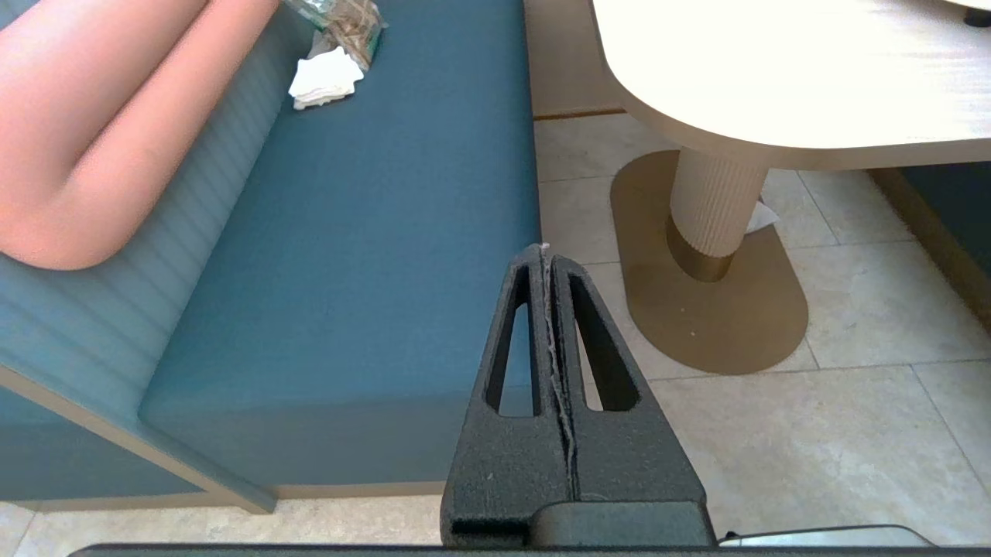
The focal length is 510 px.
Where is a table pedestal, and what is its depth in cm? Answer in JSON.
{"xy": [717, 304], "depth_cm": 115.4}
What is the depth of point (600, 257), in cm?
128.2
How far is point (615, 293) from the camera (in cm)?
120.6
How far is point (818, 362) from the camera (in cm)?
104.7
